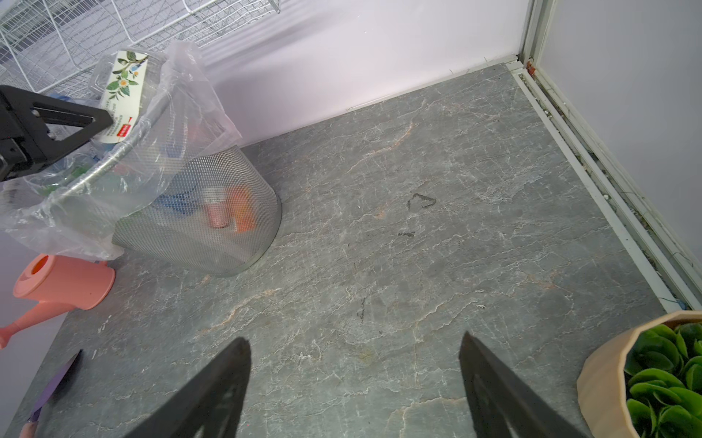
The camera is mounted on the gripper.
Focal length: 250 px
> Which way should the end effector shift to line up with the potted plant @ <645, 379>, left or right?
Right
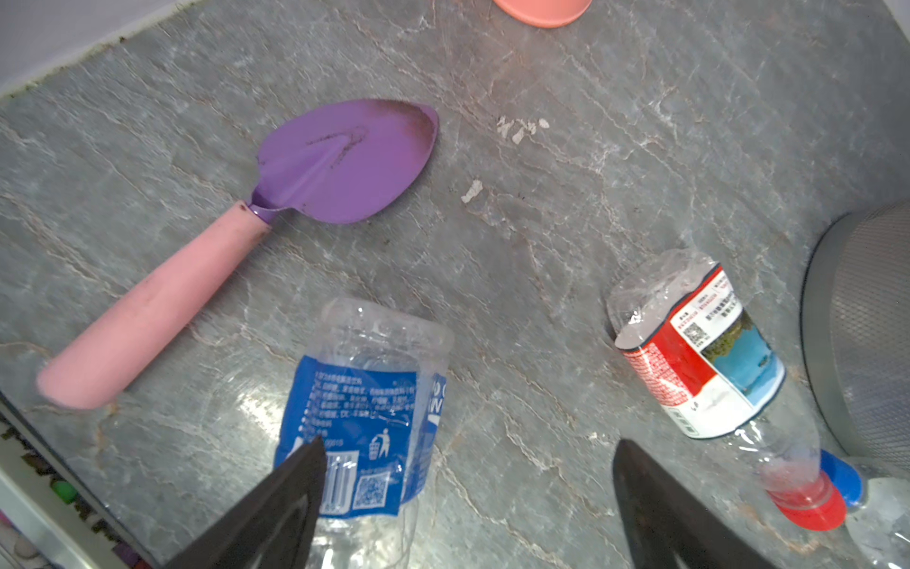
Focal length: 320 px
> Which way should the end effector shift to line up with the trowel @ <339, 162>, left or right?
Left
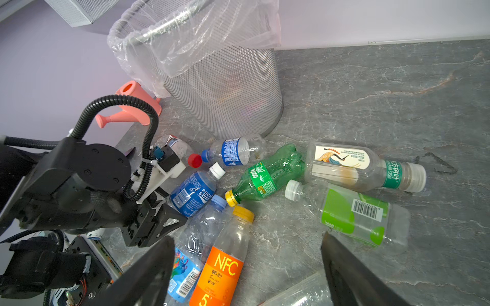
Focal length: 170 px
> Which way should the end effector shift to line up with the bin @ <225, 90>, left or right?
Left
